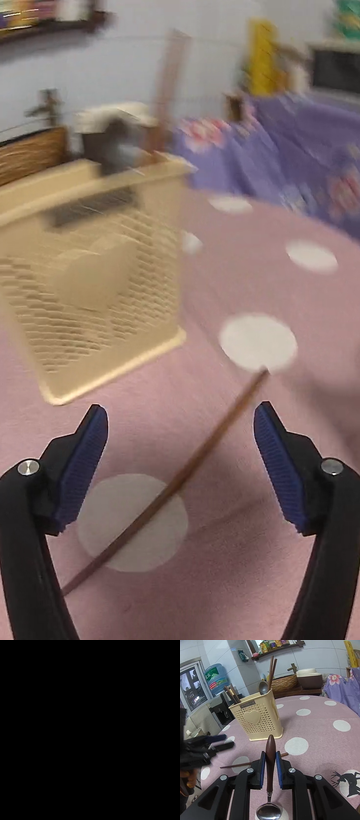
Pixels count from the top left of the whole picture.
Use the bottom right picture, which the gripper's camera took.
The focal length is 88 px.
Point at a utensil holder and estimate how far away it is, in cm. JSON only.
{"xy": [258, 719], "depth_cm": 26.0}
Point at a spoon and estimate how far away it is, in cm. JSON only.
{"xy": [269, 767], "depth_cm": 11.4}
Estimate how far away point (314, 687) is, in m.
0.60
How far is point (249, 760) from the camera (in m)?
0.26
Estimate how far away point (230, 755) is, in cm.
30.9
